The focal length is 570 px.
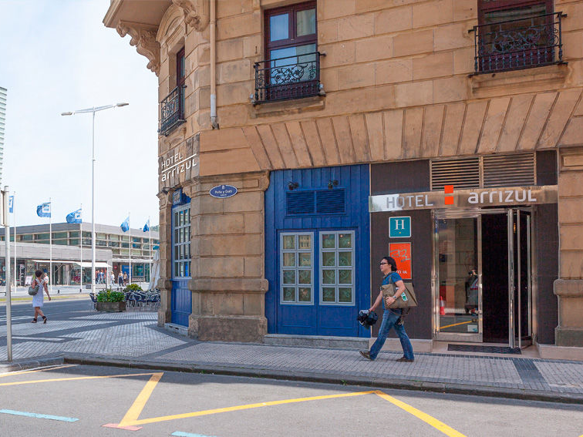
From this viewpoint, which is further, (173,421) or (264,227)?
(264,227)

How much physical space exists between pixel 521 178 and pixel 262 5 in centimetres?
636

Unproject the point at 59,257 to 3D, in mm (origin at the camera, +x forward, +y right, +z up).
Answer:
(62990, -25701, -4360)

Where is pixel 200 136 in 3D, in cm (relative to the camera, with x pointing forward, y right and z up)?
(1264, -202, 183)

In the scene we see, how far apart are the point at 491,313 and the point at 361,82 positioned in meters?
5.19

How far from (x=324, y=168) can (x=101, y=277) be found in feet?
183

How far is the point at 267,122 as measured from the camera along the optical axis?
39.4ft

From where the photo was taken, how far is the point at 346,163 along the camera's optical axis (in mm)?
11472

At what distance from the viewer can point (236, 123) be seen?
1234 cm

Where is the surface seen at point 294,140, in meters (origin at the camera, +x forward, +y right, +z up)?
(11.86, 0.07, 1.61)

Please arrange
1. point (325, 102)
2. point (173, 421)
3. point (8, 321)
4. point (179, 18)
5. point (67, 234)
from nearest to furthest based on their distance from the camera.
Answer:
1. point (173, 421)
2. point (8, 321)
3. point (325, 102)
4. point (179, 18)
5. point (67, 234)

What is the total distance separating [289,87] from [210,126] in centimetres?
198

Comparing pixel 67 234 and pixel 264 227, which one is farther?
pixel 67 234

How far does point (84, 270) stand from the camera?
222ft

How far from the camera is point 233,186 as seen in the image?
1237cm

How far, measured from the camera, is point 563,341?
9947 millimetres

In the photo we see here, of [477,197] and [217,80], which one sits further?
[217,80]

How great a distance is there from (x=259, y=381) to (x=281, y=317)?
3.50 metres

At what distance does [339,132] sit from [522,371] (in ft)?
18.0

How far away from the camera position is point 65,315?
2090cm

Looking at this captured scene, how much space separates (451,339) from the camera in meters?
11.2

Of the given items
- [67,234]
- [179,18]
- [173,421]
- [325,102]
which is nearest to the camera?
[173,421]

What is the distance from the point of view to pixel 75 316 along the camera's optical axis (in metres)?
20.3
